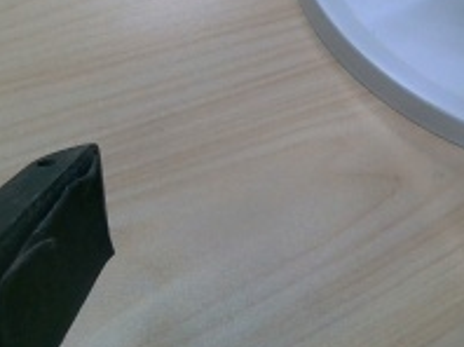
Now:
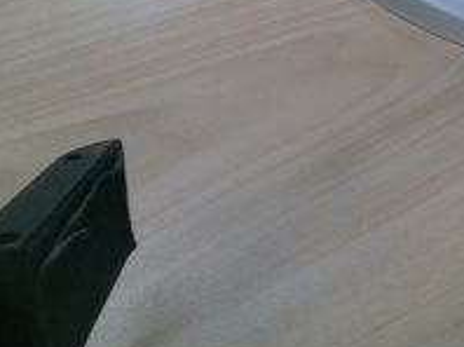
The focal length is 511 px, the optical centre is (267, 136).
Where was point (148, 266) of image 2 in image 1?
out of view
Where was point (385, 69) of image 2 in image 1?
[386, 181]
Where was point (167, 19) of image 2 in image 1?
[151, 121]
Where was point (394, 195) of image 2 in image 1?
[389, 340]
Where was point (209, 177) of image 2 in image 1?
[181, 313]
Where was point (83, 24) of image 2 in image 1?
[60, 126]
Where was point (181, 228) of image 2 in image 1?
out of view
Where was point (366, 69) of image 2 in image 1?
[365, 181]
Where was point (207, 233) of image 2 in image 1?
out of view
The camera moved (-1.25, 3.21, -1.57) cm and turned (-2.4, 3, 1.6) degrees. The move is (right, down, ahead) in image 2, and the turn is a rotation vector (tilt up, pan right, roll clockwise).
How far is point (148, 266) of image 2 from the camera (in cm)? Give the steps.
Match in image 1: out of view, so can't triangulate
Depth by eye: about 14.4 cm
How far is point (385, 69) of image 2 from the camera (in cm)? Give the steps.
Match in image 1: (386, 181)
Lens distortion: small
With the camera's turn undone = (386, 181) rotated by (2.4, -3, -1.6) degrees = (359, 156)
Parallax in y = 156 - 69 = 87 px
Pixels from centre = 156 - 136 = 20 px
Depth = (focal length * move down - pixels from centre * move ahead) / parallax = (511 * 3.21 - 20 * (-1.57)) / 87 = (1640.31 - (-31.4)) / 87 = 1671.71 / 87 = 19.2 cm
